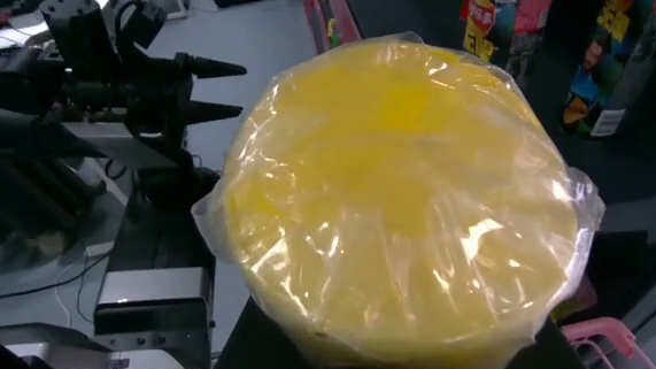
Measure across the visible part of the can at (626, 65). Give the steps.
Real size ≈ 6.1 cm
Endpoints: (587, 45), (648, 77)
Size in pixels = √((648 − 587)² + (77 − 45)²) = 69 px
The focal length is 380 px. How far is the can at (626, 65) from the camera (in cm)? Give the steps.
Distance = focal length × real size ÷ size in pixels = 380 × 6.1 ÷ 69 = 33.6 cm
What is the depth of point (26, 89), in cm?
43.2
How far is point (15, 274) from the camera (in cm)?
155.0
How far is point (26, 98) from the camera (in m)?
0.438
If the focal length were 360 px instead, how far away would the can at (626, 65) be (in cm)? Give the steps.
Distance = focal length × real size ÷ size in pixels = 360 × 6.1 ÷ 69 = 31.8 cm
